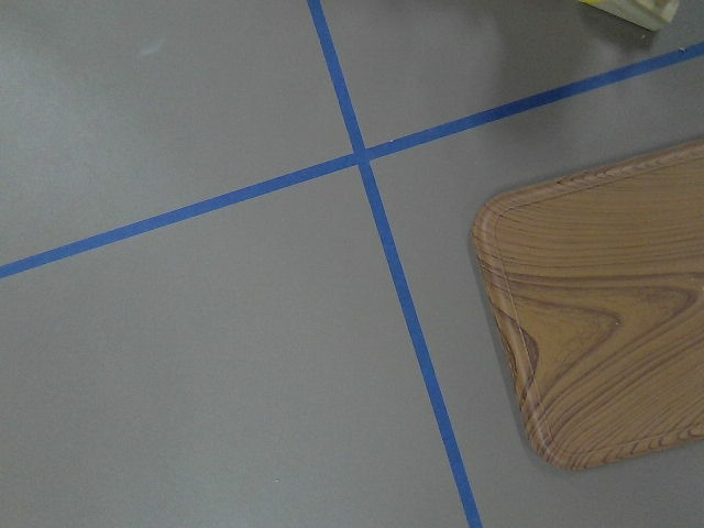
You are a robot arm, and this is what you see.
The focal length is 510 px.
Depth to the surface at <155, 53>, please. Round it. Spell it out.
forty-three centimetres
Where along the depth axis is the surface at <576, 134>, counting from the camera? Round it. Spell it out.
forty centimetres
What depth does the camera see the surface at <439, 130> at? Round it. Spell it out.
forty-one centimetres
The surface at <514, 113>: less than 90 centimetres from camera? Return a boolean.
true
